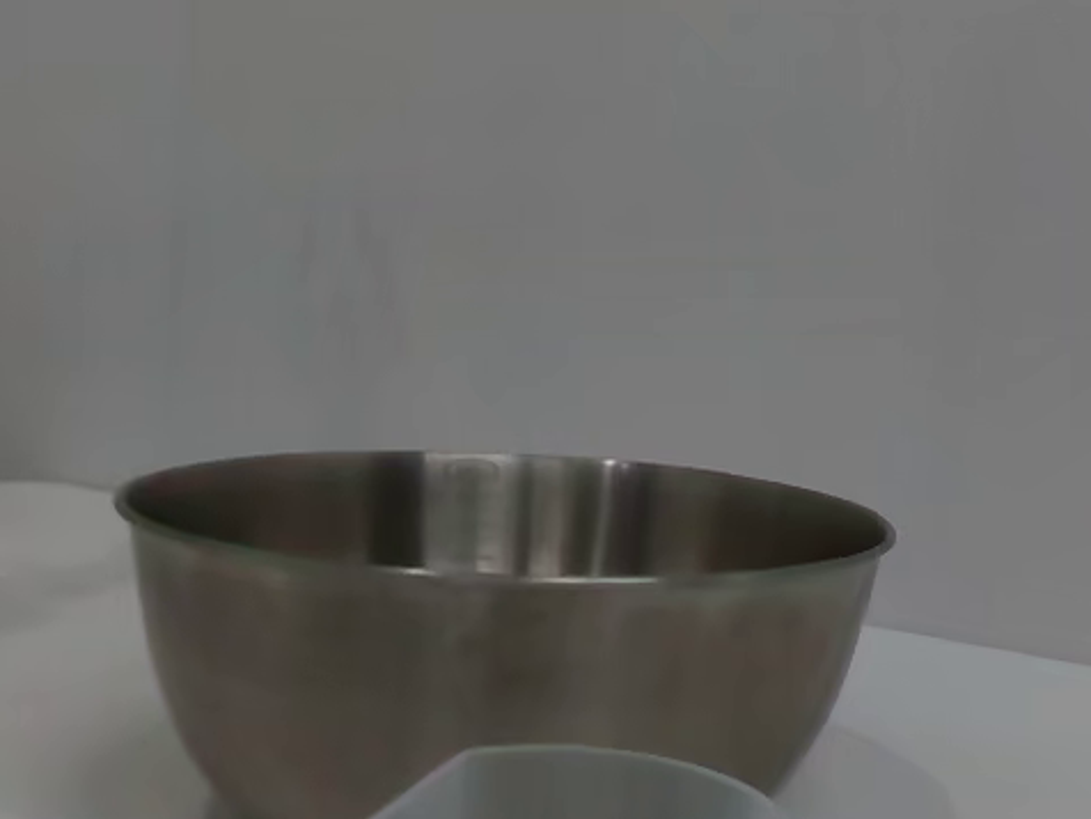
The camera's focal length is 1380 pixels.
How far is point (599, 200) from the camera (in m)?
0.725
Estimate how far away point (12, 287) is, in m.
0.896
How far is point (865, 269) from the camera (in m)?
0.670
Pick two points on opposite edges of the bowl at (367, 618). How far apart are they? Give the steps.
True size: about 19.7 cm
Edge pixels: (157, 670), (873, 576)
Size in the image = sqrt((873 - 157)^2 + (670 - 576)^2) = 722 px
